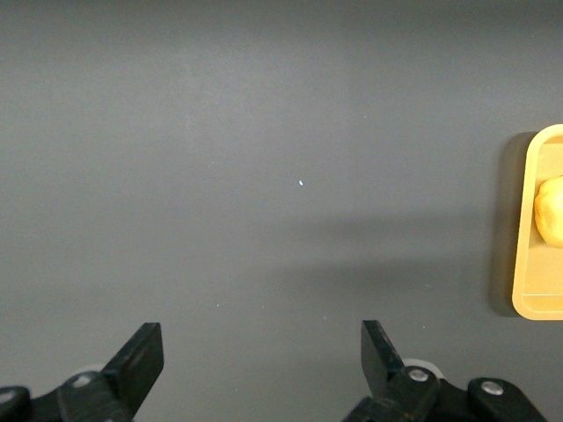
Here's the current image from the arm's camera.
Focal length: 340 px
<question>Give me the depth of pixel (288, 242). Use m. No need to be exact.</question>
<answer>0.49 m, roughly.</answer>
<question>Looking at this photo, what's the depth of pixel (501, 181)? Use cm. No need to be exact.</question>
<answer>The depth is 46 cm.</answer>
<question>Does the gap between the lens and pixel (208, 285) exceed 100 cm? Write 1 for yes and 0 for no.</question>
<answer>0</answer>
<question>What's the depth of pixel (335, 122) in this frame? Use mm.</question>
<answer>Depth: 455 mm.</answer>
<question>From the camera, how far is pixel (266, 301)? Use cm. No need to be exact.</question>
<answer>Looks like 51 cm.</answer>
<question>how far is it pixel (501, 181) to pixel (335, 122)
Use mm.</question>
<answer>I'd say 241 mm.</answer>
